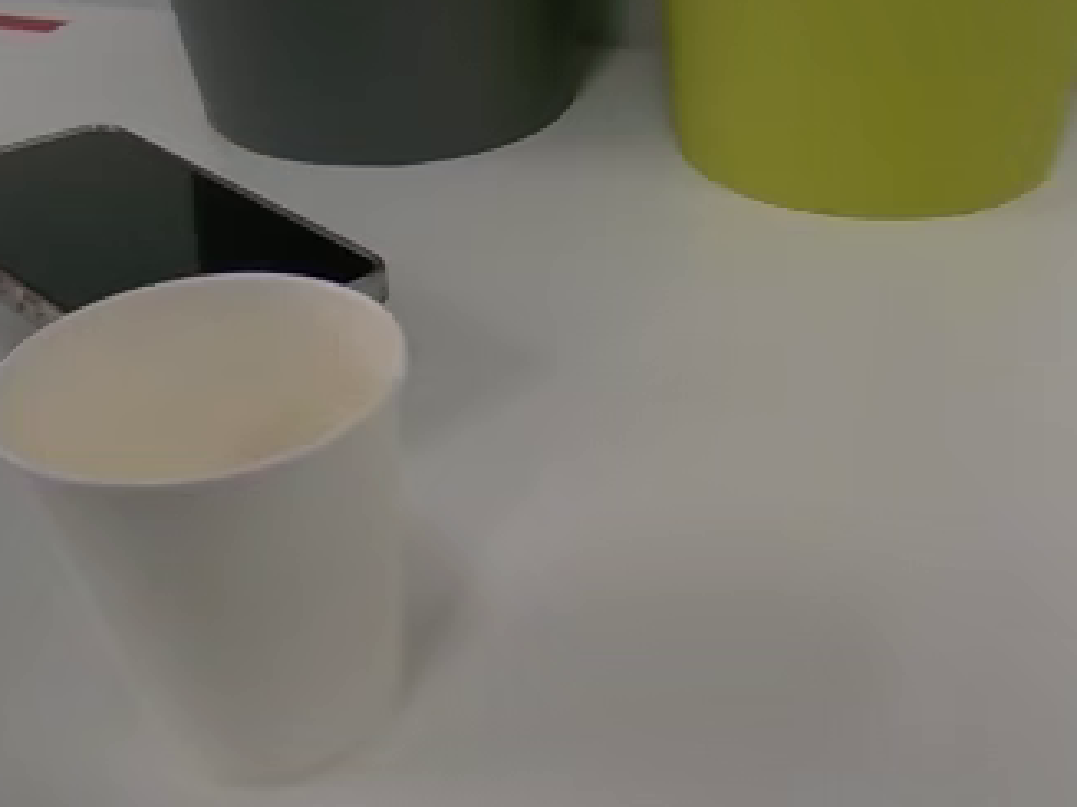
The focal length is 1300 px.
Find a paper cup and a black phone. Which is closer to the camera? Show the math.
Paper cup: pixel (238, 492), depth ~ 20.7 cm
Black phone: pixel (57, 222), depth ~ 37.8 cm
Compare the depths: 20.7 < 37.8
Closer: paper cup
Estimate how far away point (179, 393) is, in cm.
26.2
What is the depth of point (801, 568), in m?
0.320
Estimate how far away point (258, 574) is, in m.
0.221
